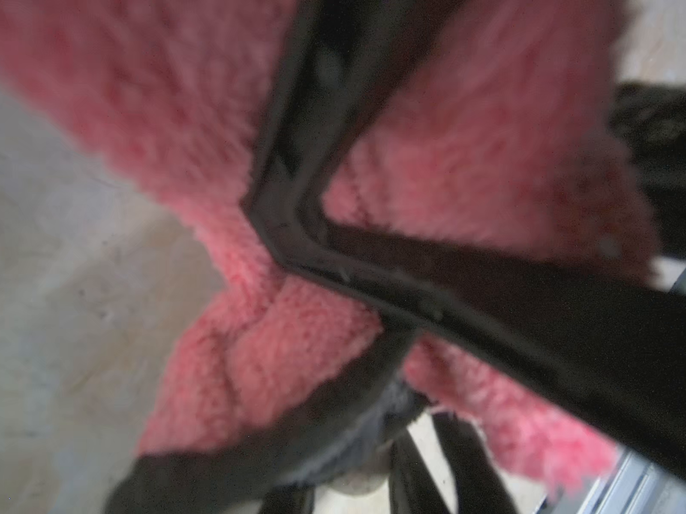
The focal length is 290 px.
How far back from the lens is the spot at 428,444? I'd estimate 4.3 in.
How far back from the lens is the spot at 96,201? I'd estimate 2.7 in.
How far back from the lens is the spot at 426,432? I'd estimate 4.3 in.
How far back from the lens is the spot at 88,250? I'd estimate 2.7 in.
